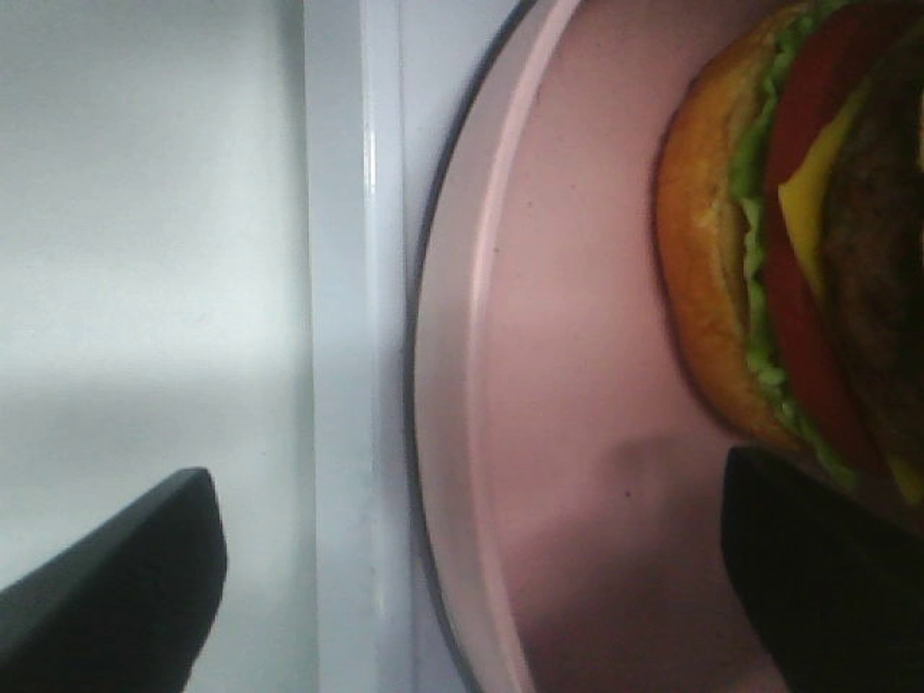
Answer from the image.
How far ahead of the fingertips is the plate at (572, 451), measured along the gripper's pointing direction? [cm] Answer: It's 4.1 centimetres.
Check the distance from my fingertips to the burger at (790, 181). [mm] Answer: I'd put it at 89 millimetres.
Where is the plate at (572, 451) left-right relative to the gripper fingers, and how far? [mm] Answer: It's 20 millimetres right.
